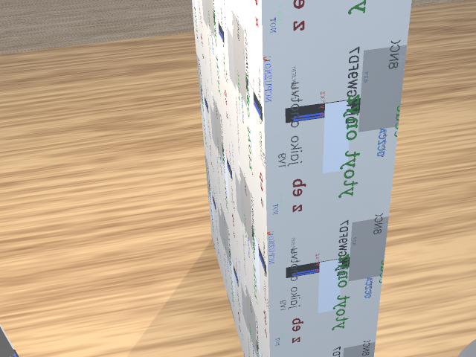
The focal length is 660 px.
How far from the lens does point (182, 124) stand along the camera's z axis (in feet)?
2.248

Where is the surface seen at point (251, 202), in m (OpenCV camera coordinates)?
(0.006, 0.011, 0.303)

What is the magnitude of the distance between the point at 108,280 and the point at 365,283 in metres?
0.248

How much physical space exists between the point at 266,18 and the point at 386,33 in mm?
45

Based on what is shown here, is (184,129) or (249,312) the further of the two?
(184,129)

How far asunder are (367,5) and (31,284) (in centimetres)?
35.9

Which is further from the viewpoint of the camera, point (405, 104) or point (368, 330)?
point (405, 104)

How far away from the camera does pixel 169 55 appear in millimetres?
835

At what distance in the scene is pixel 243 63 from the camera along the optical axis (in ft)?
0.881

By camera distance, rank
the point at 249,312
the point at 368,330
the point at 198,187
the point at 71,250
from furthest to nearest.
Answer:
the point at 198,187, the point at 71,250, the point at 249,312, the point at 368,330

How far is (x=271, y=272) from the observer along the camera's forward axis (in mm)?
286

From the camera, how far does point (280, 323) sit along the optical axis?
0.999 ft

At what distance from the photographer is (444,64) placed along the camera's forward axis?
778mm

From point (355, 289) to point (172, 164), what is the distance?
1.133 ft

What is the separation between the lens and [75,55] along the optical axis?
2.784 feet

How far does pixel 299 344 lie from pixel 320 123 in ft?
0.394

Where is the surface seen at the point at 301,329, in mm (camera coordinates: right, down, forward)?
(30, 71, 310)

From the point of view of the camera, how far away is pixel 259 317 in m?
0.329

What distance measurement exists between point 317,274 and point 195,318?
184mm

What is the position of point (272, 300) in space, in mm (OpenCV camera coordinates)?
(16, 55, 295)

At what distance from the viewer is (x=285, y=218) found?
27.1 cm

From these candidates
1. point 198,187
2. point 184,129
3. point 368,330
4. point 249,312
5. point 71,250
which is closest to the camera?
point 368,330

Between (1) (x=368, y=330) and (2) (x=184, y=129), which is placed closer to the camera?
(1) (x=368, y=330)
